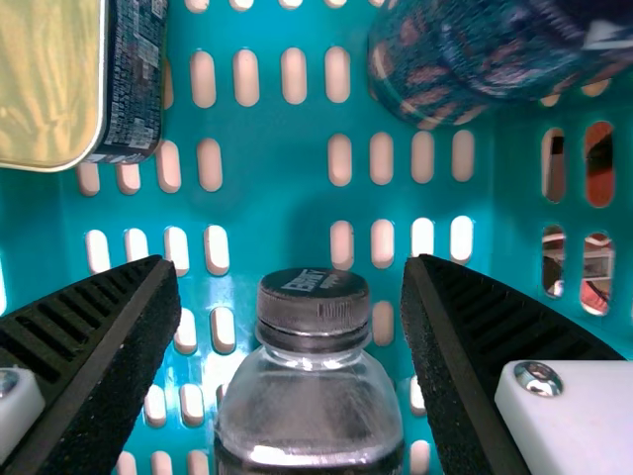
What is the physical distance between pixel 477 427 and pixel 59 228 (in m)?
0.175

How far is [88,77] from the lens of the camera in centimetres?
11.2

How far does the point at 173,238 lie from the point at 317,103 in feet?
0.283

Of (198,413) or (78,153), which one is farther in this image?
(198,413)

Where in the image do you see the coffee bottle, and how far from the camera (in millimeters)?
[312, 396], 120 millimeters

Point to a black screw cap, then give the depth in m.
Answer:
[314, 302], 0.119 m

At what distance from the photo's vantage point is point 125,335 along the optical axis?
3.31 inches

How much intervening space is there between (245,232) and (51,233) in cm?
8.2

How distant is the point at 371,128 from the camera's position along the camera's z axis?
0.540 feet

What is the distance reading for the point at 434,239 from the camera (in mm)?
173

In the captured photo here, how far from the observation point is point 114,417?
80 millimetres

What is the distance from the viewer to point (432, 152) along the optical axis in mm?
167

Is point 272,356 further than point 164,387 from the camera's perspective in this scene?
No

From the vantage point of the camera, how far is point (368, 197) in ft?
0.555

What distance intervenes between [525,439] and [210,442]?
0.558 ft

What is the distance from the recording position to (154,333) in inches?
3.99

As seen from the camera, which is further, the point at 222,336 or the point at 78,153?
the point at 222,336

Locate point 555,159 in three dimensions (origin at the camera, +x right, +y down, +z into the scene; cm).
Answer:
(8.3, -2.5, 13.4)

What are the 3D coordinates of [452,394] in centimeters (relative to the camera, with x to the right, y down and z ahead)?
(2.6, 3.2, 7.5)
